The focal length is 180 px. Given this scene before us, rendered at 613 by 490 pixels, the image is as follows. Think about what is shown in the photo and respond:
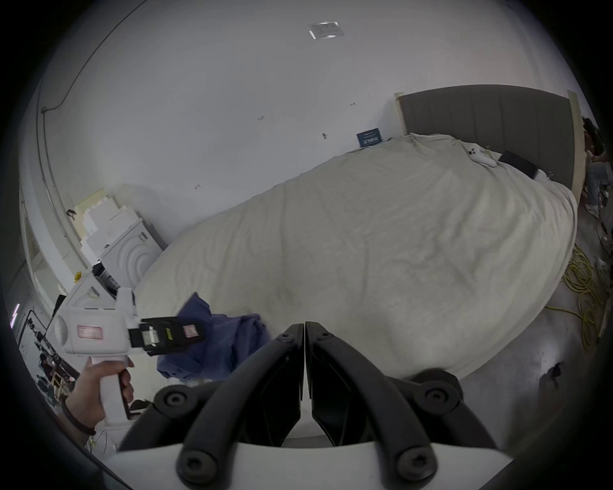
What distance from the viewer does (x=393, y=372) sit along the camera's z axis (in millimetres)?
173

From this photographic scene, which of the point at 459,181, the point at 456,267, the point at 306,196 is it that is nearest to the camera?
the point at 456,267

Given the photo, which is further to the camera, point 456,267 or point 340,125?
point 340,125

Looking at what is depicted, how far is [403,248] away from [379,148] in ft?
2.804

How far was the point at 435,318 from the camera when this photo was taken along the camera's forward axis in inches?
7.73

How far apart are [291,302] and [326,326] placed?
91 millimetres

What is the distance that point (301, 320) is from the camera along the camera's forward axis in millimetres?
290

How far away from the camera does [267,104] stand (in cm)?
93.7

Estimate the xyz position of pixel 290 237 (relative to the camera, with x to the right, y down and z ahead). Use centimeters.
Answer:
(-4.6, -2.2, 50.7)

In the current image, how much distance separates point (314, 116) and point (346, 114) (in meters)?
0.220

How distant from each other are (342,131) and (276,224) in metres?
0.918

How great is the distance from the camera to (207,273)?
54.1cm

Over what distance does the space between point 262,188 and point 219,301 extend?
1006 mm

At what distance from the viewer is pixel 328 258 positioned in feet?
1.264

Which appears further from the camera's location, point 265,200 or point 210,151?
point 210,151

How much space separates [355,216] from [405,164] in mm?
382

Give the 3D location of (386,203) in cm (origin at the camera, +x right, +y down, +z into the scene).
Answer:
(21.7, -11.5, 45.8)

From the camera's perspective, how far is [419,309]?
0.218 m

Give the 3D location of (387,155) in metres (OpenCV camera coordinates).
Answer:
(0.392, -0.441, 0.762)

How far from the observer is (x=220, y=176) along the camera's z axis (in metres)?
1.159

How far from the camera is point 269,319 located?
315mm

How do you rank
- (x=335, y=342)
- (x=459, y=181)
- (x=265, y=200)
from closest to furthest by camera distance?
1. (x=335, y=342)
2. (x=459, y=181)
3. (x=265, y=200)

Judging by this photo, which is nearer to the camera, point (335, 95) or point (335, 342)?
point (335, 342)
